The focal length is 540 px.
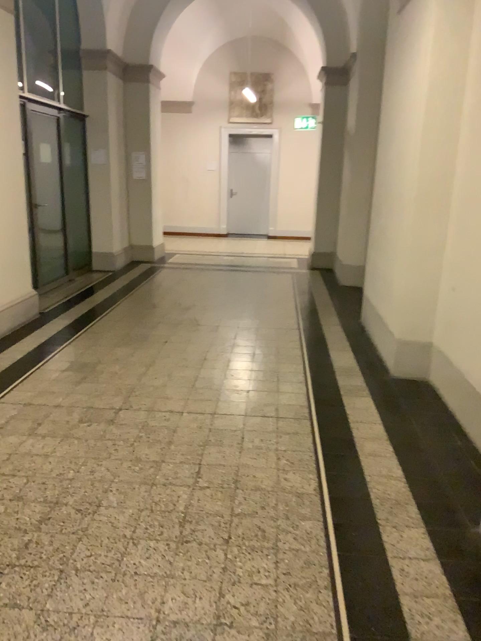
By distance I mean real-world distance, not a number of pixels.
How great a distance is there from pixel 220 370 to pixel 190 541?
1.93 m

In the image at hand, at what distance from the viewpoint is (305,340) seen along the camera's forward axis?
481cm

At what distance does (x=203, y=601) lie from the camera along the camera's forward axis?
1886 millimetres

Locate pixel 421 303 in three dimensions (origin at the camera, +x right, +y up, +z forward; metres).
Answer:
(1.30, 0.08, 3.85)

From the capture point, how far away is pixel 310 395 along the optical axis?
3652 mm

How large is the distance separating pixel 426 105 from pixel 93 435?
2.99 metres

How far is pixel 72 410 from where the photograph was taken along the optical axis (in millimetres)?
3330

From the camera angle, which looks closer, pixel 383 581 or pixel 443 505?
pixel 383 581

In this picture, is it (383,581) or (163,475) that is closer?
(383,581)

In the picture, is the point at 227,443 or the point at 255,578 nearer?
the point at 255,578

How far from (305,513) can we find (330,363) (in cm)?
201

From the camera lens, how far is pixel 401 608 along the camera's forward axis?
1.88m

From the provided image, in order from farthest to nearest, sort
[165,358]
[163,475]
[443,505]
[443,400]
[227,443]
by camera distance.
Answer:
[165,358] → [443,400] → [227,443] → [163,475] → [443,505]

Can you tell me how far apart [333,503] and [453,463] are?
0.80m

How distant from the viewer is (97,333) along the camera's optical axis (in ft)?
16.0

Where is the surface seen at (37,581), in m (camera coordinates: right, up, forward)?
(-0.74, -0.98, 1.96)

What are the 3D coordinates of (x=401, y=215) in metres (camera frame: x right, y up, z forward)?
(1.18, 0.72, 3.91)

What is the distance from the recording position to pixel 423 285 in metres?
3.81

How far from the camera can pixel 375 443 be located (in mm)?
3021

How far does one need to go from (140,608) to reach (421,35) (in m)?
3.71

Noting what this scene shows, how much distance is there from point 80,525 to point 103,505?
16 cm

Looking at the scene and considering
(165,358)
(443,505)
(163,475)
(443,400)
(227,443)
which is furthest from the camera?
(165,358)

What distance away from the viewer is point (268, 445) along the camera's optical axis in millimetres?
2967
